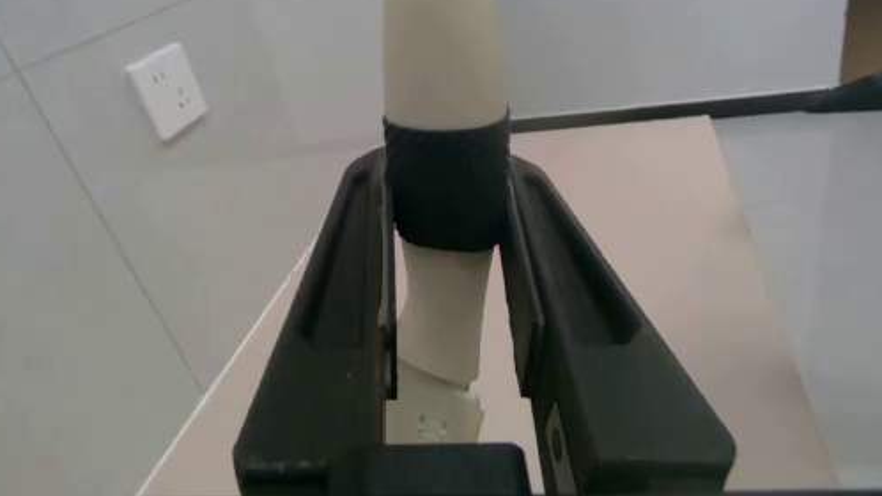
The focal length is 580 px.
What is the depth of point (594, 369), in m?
0.071
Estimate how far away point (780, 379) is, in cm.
51.1
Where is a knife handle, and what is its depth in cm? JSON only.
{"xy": [441, 43], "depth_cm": 9.5}
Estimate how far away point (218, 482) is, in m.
0.572
